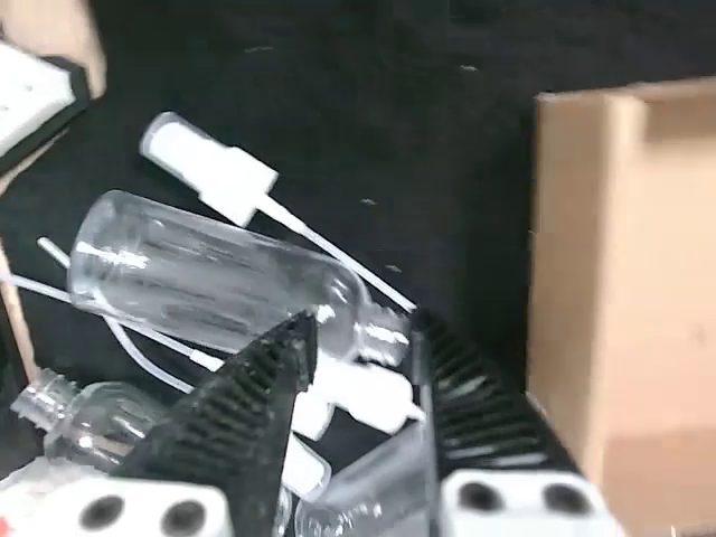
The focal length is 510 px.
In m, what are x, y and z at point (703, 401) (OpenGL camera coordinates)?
(0.161, -0.064, -0.233)

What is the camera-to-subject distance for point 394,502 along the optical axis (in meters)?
0.227

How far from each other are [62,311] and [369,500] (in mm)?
150

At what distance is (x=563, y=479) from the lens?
8.0 cm

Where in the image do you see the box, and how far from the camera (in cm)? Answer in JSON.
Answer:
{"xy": [615, 280], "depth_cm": 14.6}

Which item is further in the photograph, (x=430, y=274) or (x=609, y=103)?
(x=430, y=274)

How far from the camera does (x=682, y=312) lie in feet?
0.709

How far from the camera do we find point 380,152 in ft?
0.607

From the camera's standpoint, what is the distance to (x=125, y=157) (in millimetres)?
180

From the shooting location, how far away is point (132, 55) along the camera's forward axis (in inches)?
6.68

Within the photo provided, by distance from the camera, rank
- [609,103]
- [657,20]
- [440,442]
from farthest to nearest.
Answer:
[657,20]
[609,103]
[440,442]

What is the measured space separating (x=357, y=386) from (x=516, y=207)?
0.093 meters

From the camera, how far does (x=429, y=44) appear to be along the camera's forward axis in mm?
175

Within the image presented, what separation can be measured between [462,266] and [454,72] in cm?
7.2

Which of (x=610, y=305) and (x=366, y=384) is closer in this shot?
(x=610, y=305)

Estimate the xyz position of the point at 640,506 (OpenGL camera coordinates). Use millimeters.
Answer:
(116, -98, -204)

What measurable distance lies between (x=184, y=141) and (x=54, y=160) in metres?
0.051

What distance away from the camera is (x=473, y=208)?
19.4 cm
